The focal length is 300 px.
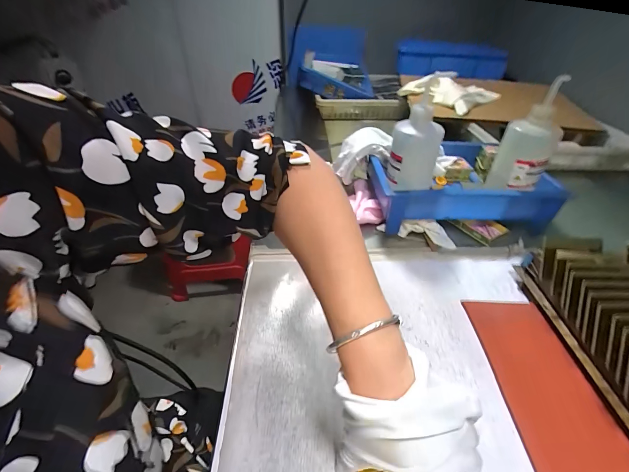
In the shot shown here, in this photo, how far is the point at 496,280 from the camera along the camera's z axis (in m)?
0.44

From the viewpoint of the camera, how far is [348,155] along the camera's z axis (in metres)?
0.60

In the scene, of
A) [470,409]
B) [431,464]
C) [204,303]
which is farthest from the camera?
[204,303]

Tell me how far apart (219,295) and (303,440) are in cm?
119.2

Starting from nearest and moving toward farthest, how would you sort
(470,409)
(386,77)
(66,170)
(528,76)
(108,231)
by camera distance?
(66,170) < (108,231) < (470,409) < (528,76) < (386,77)

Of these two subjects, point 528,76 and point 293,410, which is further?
point 528,76

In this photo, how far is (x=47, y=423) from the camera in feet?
0.43

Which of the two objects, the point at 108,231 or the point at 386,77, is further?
the point at 386,77

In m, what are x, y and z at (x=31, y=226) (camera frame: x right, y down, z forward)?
(-0.135, -0.004, 0.143)

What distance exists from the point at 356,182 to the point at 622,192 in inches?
22.18

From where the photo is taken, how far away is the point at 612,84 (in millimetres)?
671

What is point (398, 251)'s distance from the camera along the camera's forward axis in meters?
0.48

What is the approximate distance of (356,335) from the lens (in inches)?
7.99

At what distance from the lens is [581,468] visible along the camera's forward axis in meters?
0.27

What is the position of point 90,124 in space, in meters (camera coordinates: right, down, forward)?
(-0.121, -0.060, 0.162)

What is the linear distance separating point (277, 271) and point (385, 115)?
79.1 cm

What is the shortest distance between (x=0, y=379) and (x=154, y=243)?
0.329 ft

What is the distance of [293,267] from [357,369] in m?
0.25

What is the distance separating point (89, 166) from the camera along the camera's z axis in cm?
15.7

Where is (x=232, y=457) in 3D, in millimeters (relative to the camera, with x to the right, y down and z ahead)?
(-72, 194, 262)

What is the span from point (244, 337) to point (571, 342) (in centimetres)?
37.9

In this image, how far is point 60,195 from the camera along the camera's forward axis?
14.7 centimetres

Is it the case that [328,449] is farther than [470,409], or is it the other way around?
[328,449]
